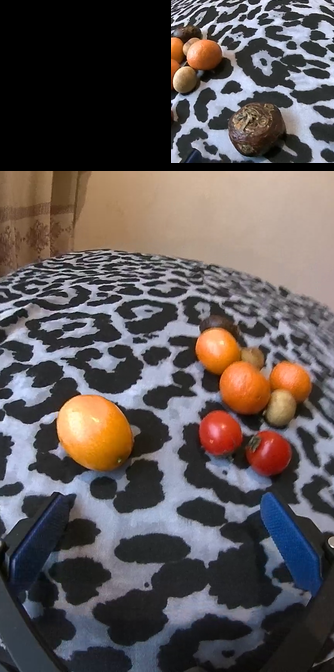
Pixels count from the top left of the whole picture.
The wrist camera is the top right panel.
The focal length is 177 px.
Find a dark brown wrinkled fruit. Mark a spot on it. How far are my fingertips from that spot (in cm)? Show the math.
Where the fingertips would meet: at (273, 149), depth ≈ 12.9 cm
Dark brown wrinkled fruit: at (257, 129), depth ≈ 11.5 cm
Forward = object depth − fingertip depth = 11.5 − 12.9 = -1.4 cm
Right of the fingertips ≈ -1.1 cm
Down from the fingertips ≈ -1.7 cm
Total distance = √(forward² + right² + down²) = √((-1.4)² + (-1.1)² + (-1.7)²) = 2.5 cm
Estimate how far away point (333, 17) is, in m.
0.202
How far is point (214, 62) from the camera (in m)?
0.177
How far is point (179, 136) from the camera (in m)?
0.147
